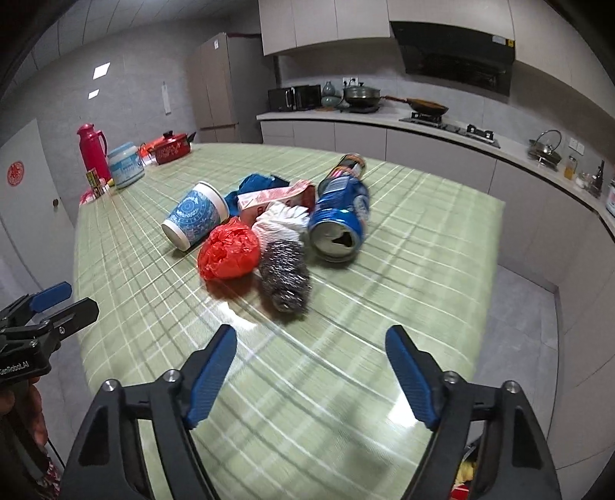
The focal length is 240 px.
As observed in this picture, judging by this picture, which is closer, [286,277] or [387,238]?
[286,277]

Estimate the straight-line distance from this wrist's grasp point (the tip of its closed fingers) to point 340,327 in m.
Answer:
0.08

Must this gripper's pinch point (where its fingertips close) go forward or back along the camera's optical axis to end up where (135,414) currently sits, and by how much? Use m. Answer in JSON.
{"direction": "back", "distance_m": 0.073}

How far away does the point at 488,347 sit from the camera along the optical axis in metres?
0.94

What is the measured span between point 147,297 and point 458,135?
1638 millimetres

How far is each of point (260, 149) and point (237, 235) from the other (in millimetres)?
548

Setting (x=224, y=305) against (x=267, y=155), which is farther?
(x=267, y=155)

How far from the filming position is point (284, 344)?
19.2 centimetres

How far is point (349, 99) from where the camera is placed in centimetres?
156.6

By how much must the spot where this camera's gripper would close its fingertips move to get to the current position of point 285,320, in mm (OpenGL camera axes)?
(-23, -15, -81)

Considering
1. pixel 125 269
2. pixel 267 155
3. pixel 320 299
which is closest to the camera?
pixel 320 299

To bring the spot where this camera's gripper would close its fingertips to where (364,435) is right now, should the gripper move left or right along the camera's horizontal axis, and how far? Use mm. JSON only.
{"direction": "right", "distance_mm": 37}

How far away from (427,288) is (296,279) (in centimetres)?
13.4

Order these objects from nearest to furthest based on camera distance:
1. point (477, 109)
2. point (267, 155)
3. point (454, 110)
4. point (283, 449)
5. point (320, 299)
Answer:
point (283, 449)
point (320, 299)
point (267, 155)
point (477, 109)
point (454, 110)

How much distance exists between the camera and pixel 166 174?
636mm

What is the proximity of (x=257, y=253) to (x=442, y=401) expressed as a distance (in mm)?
190

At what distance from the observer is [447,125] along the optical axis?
1.27 m

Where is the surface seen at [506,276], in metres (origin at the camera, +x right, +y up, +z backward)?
(1.431, -0.084, -1.272)

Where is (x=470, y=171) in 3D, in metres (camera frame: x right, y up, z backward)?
(1.019, 0.590, -1.157)

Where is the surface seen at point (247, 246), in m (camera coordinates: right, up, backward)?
(-0.057, 0.017, -0.209)

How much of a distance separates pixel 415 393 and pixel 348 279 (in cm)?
17.1

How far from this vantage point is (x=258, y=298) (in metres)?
0.23

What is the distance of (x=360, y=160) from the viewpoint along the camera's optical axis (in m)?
0.39

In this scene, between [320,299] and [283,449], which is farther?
[320,299]

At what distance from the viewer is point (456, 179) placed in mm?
1253

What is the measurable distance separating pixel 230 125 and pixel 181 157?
1.57 metres

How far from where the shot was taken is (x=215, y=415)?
145mm
